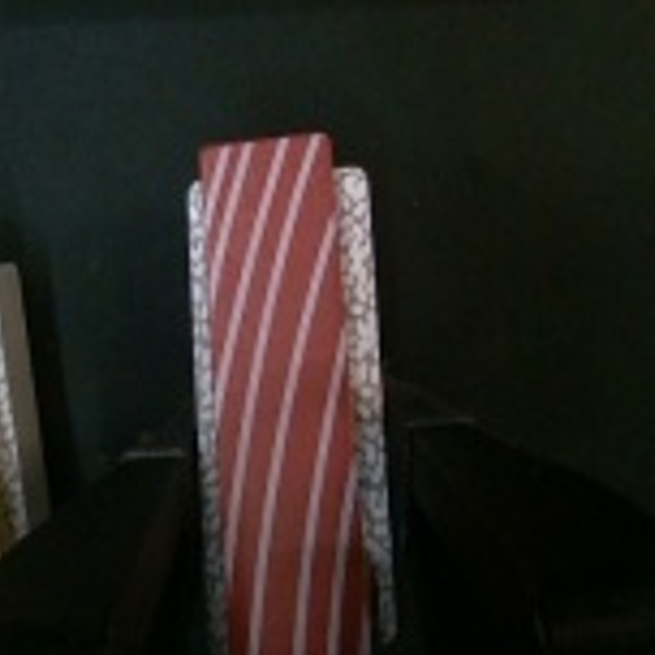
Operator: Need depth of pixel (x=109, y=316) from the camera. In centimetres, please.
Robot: 15.4 centimetres
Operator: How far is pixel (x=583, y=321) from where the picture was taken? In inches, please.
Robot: 6.8 inches
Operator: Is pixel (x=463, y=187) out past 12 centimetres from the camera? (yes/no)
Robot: yes
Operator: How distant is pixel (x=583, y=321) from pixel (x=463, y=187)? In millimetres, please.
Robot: 40 millimetres
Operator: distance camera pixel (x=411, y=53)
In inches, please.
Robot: 6.2 inches
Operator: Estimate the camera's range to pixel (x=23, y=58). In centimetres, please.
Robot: 14.4 centimetres
